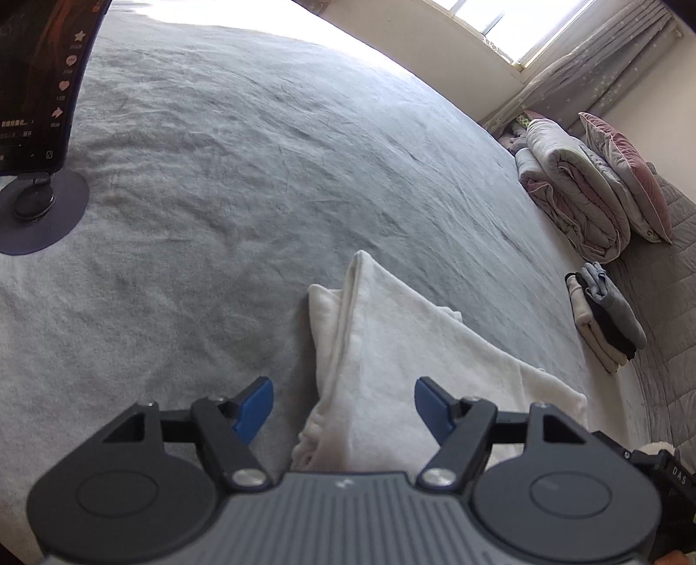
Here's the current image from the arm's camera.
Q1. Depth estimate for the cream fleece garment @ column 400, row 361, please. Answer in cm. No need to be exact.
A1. 19 cm.

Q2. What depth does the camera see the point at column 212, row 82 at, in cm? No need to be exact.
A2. 30 cm.

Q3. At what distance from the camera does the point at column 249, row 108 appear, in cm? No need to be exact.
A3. 31 cm.

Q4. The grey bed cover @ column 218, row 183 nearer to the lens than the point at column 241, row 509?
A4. No.

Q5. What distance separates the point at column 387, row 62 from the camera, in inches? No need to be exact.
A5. 42 in.

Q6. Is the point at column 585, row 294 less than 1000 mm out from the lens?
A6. Yes.

